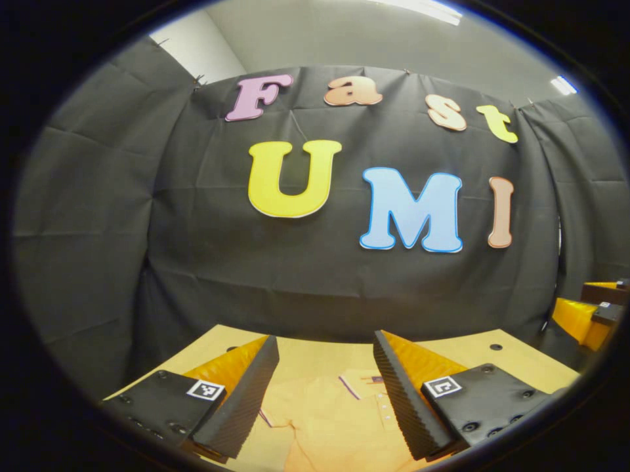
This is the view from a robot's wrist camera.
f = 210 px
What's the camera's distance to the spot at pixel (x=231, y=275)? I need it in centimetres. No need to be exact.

73

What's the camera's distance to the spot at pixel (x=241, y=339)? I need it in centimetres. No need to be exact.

59

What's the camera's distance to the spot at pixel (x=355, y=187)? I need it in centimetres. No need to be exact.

71

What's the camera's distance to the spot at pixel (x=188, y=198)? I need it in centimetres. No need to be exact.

78

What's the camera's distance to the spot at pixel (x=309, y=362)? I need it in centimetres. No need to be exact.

50

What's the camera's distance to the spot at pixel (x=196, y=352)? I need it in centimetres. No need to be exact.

46

